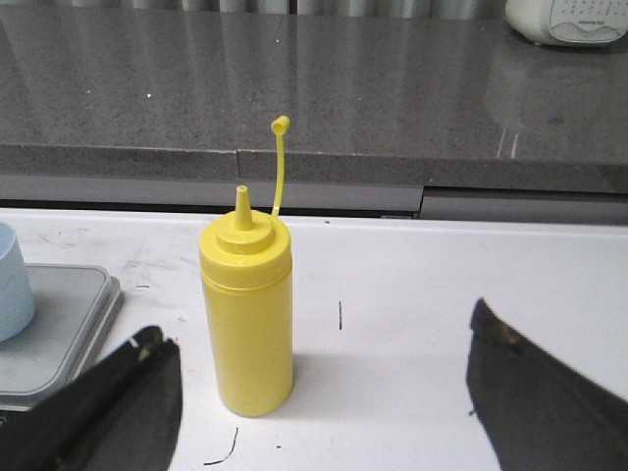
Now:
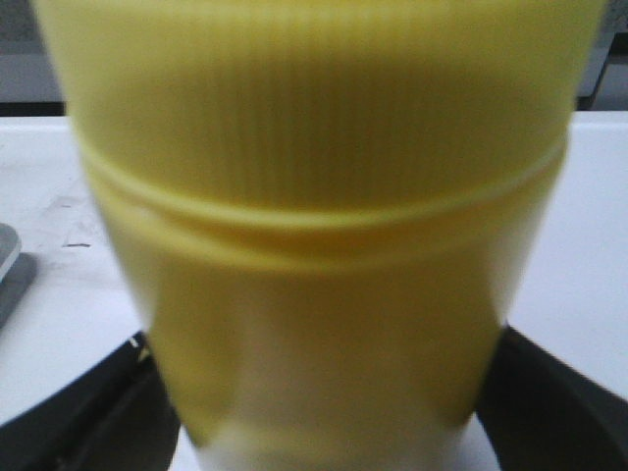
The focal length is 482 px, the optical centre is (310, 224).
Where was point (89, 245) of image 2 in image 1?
[149, 286]
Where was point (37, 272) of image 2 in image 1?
[125, 299]
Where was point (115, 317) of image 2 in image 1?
[166, 320]
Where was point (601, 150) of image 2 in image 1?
[417, 238]
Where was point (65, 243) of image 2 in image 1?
[136, 285]
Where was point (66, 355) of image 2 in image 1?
hidden
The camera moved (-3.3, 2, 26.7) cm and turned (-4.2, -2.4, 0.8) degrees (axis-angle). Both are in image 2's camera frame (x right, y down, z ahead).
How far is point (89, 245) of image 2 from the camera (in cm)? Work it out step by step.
Same point in image 1: (149, 286)
Lens distortion: small
Without the rotation = (149, 286) rotated by (4.2, 2.4, -0.8) degrees = (173, 252)
Disparity in x = 173 - 89 = 84 px
Pixels from centre = 173 - 310 = -137 px
Depth = (focal length * move right - pixels from centre * move ahead) / disparity = (482 * (-3.3) - (-137) * 26.7) / 84 = (-1590.6 - (-3657.9)) / 84 = 2067.3 / 84 = 24.6 cm
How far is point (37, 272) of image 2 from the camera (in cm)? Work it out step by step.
Same point in image 1: (125, 299)
Lens distortion: small
Without the rotation = (125, 299) rotated by (4.2, 2.4, -0.8) degrees = (150, 265)
Disparity in x = 150 - 37 = 113 px
Pixels from centre = 150 - 310 = -160 px
Depth = (focal length * move right - pixels from centre * move ahead) / disparity = (482 * (-3.3) - (-160) * 26.7) / 113 = (-1590.6 - (-4272)) / 113 = 2681.4 / 113 = 23.7 cm
